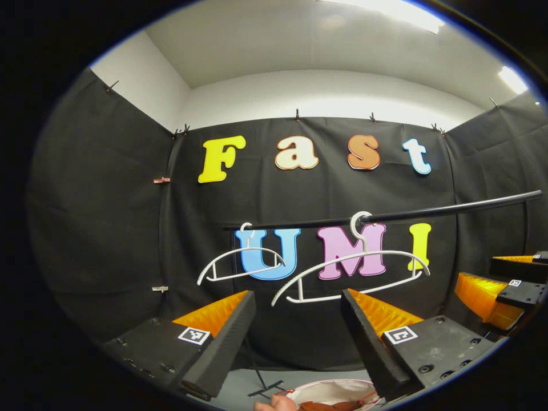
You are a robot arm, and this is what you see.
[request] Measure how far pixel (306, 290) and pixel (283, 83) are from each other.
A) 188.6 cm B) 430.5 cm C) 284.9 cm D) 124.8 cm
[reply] A)
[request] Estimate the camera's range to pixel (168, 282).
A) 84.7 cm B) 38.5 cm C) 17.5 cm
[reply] A)
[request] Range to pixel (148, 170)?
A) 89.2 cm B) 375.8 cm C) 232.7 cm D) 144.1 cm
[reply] A)
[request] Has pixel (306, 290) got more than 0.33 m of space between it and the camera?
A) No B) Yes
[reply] B)
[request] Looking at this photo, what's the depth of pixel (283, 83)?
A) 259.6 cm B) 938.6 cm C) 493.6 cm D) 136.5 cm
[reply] D)
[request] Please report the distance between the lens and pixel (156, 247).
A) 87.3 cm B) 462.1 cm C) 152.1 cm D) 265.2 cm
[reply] A)
